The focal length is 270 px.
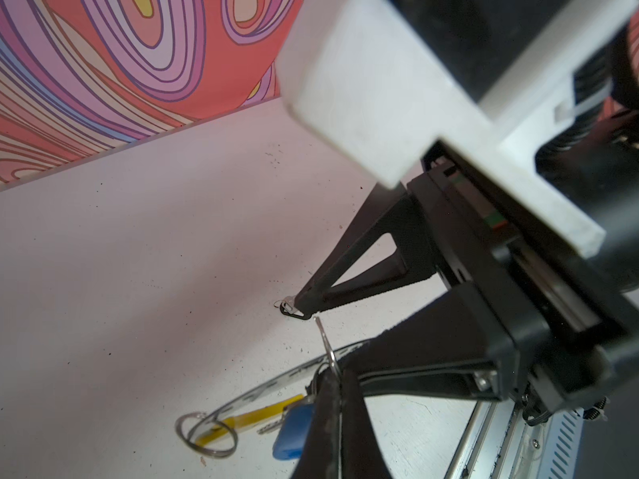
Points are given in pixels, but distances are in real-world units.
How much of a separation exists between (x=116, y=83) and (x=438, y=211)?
24.63 inches

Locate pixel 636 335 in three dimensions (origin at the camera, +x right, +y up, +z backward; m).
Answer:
(0.075, -0.021, -0.059)

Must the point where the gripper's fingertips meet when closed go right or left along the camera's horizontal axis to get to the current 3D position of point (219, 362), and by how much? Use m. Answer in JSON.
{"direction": "left", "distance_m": 0.134}

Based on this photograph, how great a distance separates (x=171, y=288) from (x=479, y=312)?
41.9cm

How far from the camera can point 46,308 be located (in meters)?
0.369

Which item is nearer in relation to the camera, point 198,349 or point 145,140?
point 198,349

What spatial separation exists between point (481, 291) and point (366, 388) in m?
0.058

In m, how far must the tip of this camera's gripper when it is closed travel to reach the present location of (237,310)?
0.329

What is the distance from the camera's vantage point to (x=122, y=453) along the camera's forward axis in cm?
30.0

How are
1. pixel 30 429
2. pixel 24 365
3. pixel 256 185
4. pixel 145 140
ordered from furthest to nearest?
pixel 145 140, pixel 256 185, pixel 24 365, pixel 30 429

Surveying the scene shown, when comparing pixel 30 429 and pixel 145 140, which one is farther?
pixel 145 140

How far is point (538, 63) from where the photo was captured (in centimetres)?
4.3

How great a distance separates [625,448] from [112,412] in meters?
0.671

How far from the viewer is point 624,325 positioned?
6.0cm

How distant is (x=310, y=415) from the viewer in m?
0.110

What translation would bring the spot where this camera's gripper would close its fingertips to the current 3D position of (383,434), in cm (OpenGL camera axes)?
(7.5, -17.9, -24.0)

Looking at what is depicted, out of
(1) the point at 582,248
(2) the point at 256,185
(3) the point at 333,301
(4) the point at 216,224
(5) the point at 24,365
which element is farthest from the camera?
(2) the point at 256,185

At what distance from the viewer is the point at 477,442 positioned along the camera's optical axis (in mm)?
340

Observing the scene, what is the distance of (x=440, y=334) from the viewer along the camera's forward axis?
8.1 centimetres

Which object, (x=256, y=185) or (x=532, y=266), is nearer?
(x=532, y=266)

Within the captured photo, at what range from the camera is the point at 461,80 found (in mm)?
44

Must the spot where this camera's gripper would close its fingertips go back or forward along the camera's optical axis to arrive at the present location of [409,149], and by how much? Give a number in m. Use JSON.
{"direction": "back", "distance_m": 0.042}

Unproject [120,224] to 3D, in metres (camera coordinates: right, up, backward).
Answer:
(-0.314, 0.023, -0.449)

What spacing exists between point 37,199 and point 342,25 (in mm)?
607

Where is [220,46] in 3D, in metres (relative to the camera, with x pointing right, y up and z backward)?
(-0.209, 0.384, -0.582)

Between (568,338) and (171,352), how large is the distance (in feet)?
1.309

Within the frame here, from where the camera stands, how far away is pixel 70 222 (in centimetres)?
44.0
